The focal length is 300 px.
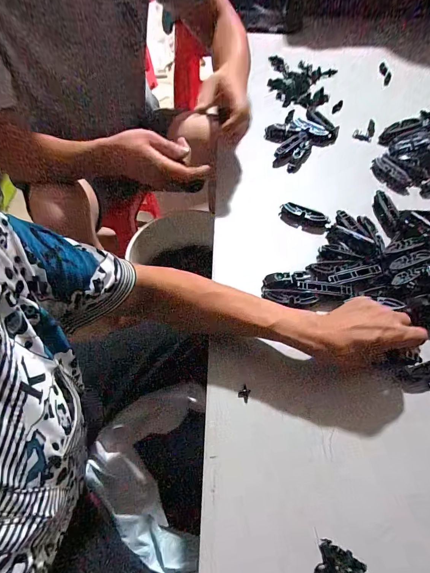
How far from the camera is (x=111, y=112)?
102.8 centimetres

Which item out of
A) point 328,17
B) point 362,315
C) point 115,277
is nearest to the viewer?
point 115,277

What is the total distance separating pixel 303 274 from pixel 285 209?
139 millimetres

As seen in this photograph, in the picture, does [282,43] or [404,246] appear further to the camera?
[282,43]

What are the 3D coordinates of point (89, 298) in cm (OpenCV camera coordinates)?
(-11.7, 1.7, 27.7)

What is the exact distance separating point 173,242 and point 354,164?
50.4cm

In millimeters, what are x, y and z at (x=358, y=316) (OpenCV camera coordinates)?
(157, 39, 331)

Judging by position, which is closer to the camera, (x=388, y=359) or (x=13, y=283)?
(x=13, y=283)

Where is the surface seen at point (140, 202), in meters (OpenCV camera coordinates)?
(-0.238, -0.245, 1.021)

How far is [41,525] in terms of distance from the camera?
0.192 meters

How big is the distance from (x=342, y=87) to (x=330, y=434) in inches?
29.29

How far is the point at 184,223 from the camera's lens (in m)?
0.875

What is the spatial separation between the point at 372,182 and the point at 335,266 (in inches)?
9.54

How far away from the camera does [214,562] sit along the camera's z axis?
0.848 ft

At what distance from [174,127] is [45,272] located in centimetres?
71.3

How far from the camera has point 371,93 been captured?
2.401 ft

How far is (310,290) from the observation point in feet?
1.400

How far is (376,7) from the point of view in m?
1.061

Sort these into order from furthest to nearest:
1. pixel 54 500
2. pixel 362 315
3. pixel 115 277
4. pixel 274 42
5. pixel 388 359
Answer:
1. pixel 274 42
2. pixel 388 359
3. pixel 362 315
4. pixel 115 277
5. pixel 54 500

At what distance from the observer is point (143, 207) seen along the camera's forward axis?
1.052 meters

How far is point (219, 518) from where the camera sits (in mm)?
286

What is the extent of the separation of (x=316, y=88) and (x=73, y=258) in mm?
727
